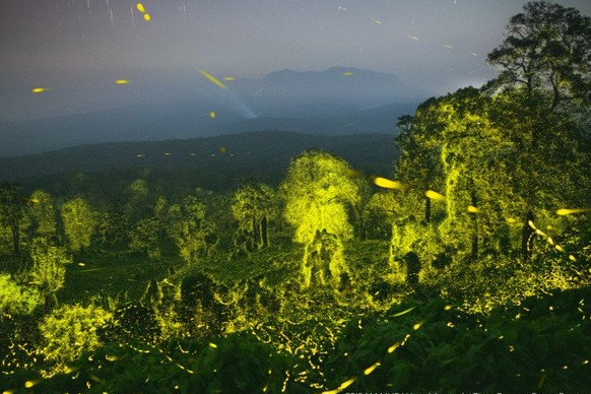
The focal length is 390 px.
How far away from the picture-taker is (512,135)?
846 inches

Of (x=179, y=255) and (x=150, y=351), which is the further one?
(x=179, y=255)

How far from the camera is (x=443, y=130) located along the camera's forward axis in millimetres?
26805

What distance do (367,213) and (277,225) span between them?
14.2 meters

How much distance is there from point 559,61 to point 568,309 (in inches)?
902

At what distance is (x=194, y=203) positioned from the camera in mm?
57172

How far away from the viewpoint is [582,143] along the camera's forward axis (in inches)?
831

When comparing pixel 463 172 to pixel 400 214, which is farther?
pixel 400 214

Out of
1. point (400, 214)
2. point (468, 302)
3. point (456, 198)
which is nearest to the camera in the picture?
point (468, 302)

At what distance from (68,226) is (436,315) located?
195 ft

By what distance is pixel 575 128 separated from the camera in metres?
21.7

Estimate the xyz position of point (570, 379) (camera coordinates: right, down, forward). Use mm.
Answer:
(3175, 2108, 4491)

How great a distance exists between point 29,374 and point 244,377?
10.2 ft

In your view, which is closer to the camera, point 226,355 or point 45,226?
point 226,355

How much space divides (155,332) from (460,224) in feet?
61.0

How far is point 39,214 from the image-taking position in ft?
207

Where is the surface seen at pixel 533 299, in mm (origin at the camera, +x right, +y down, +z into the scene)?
(3992, 1714, 6534)

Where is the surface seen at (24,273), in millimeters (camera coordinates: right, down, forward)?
(-23936, 6796, 34397)

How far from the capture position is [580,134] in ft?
69.9

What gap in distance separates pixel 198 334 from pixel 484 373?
14.1 m

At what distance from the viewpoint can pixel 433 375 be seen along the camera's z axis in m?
4.63

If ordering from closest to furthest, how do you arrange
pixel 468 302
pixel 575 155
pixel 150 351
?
pixel 150 351
pixel 468 302
pixel 575 155

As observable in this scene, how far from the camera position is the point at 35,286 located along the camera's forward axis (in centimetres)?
3261
